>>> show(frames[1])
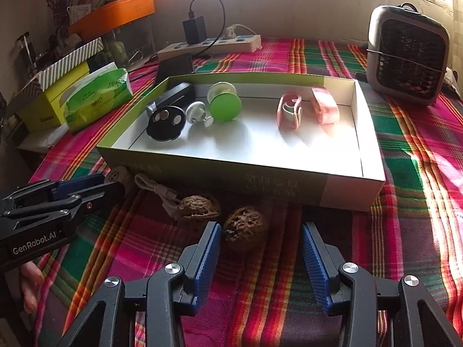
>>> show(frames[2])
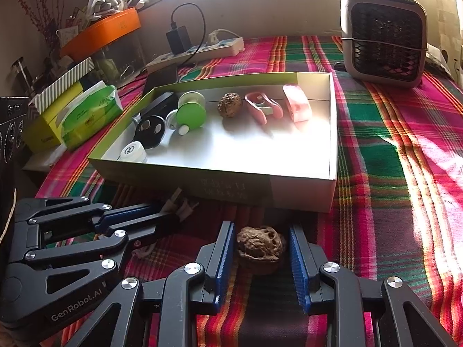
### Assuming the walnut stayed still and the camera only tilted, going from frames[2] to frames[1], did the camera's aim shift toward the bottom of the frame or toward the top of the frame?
Toward the top of the frame.

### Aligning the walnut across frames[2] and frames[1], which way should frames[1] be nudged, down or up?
Up.

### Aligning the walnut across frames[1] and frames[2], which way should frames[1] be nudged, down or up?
Up.

